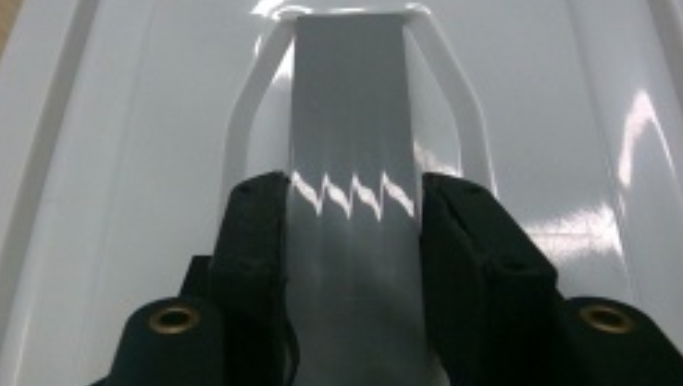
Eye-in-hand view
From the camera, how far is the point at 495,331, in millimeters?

around 75 mm

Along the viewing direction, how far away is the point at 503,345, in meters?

around 0.076 m

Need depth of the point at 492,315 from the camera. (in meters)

around 0.074 m

